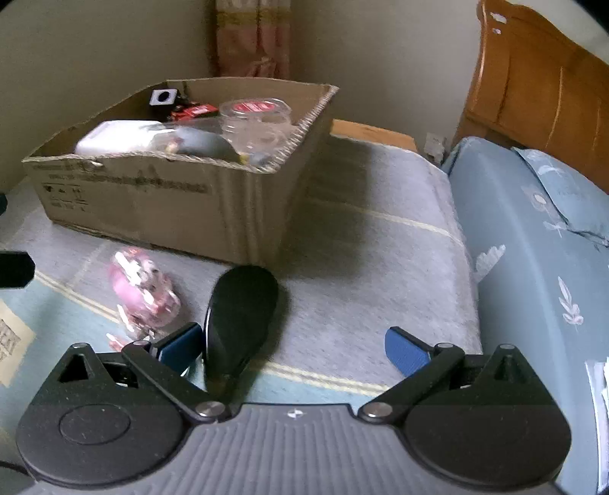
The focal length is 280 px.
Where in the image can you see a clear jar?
(259,118)

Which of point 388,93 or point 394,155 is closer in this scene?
point 394,155

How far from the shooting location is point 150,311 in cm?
14.2

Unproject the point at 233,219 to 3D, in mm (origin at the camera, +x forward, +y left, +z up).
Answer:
(154, 35, 23)

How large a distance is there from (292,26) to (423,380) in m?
1.232

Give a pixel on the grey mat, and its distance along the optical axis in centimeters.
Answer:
(381,267), 20.0 centimeters

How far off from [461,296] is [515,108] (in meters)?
0.985

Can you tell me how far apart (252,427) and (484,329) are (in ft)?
1.959

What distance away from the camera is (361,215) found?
238mm

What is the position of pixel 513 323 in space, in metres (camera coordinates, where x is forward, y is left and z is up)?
(0.394, -0.395, -0.112)

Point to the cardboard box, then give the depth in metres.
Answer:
(160,198), 0.155 metres

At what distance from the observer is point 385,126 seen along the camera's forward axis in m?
1.069

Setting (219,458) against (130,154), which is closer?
(219,458)

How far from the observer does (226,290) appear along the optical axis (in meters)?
0.152

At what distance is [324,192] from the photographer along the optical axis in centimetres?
25.7

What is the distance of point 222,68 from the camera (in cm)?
76.5

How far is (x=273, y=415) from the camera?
5.5 centimetres

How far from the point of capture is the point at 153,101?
0.934ft

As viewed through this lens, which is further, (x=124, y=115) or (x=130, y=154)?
(x=124, y=115)

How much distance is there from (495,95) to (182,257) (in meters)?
1.064
